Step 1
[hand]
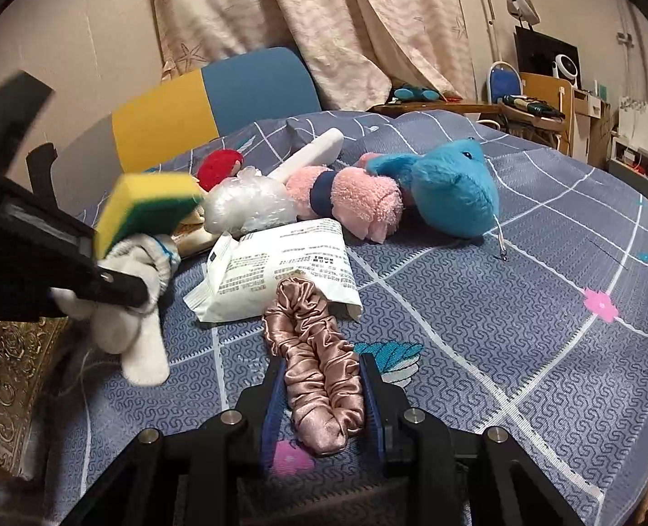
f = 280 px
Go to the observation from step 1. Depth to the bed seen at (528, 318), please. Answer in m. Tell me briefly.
It's roughly 0.117 m from the lens.
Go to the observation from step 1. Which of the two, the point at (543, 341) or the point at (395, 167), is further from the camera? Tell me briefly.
Looks like the point at (395, 167).
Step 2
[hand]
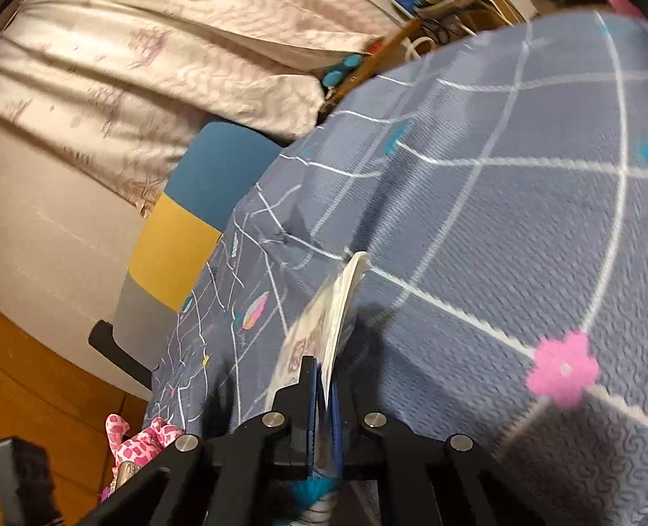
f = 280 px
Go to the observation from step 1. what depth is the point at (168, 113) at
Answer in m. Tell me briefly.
I'd say 0.772 m.
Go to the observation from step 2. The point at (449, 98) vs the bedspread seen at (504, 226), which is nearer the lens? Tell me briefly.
The bedspread seen at (504, 226) is nearer the lens.
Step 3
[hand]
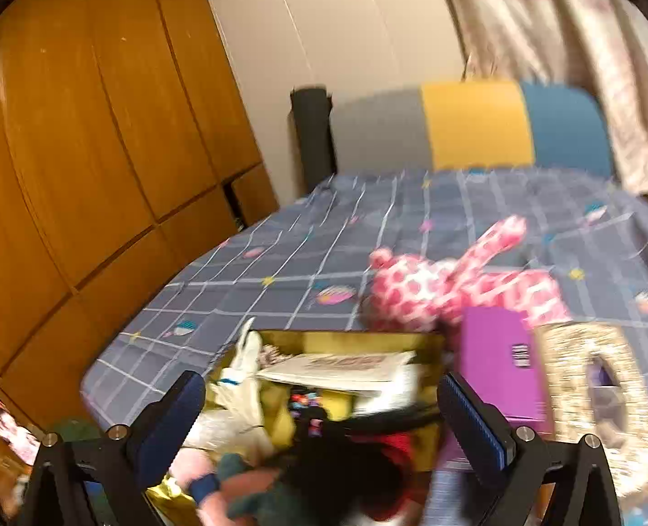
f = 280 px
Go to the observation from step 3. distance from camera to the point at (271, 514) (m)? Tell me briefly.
I'd say 0.133 m.
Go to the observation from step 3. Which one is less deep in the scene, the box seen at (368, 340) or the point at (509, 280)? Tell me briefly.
Pretty sure it's the point at (509, 280).
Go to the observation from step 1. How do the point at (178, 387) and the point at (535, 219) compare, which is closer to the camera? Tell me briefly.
The nearer one is the point at (178, 387).
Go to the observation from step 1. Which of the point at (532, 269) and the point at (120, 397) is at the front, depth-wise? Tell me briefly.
It looks like the point at (120, 397) is nearer.
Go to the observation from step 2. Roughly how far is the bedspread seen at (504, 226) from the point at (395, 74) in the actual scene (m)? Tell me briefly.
Around 0.394 m.
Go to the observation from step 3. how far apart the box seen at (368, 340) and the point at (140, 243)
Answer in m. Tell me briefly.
Straight line: 0.847 m.
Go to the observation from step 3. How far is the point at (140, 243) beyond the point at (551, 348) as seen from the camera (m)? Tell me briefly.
The point at (140, 243) is 0.646 m farther back.
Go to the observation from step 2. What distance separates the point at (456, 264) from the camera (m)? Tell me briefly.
Somewhere near 0.143 m.
